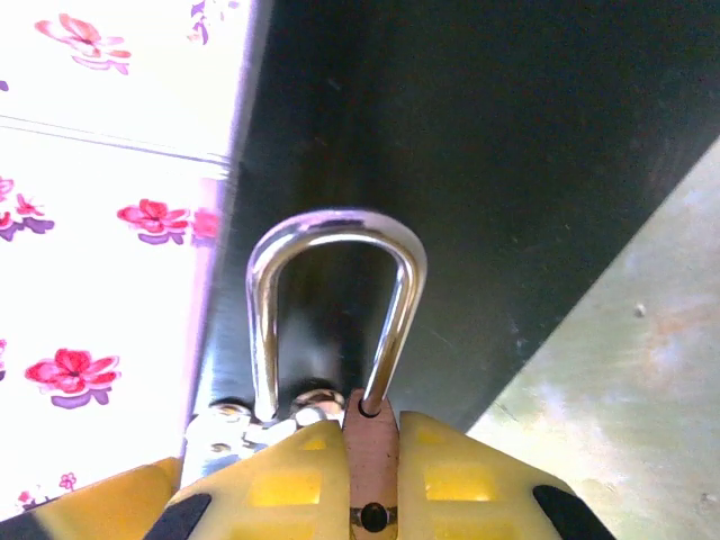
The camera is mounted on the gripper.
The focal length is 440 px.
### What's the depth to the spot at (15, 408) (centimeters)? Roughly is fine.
59

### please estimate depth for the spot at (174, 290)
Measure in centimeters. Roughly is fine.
72

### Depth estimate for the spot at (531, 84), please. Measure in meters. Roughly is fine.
0.07

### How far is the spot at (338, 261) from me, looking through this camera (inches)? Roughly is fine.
3

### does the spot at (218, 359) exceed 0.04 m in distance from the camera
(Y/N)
Y

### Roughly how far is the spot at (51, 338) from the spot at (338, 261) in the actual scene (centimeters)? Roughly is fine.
72

